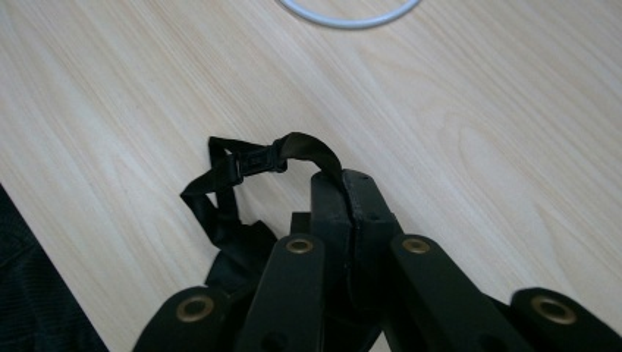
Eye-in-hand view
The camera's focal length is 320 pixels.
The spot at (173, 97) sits 0.214 m from the camera.
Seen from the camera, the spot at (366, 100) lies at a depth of 0.216 m.
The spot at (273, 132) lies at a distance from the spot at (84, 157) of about 0.122 m.
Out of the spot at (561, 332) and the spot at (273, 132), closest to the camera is the spot at (561, 332).
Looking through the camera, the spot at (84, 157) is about 0.203 m away.
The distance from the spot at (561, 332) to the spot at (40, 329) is 0.262 m.
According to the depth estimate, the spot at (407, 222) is 0.200 m from the camera.
